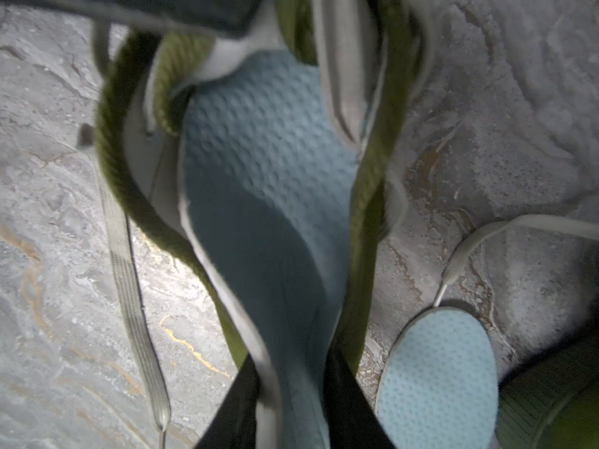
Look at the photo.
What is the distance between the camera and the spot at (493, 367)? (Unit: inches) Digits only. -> 6.8
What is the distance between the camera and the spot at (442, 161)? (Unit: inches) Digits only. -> 6.3
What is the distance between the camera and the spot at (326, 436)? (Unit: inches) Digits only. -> 3.0
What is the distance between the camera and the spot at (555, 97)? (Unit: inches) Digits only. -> 6.2
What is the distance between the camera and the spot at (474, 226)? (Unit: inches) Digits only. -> 6.6
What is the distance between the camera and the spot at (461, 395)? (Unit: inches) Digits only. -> 7.1
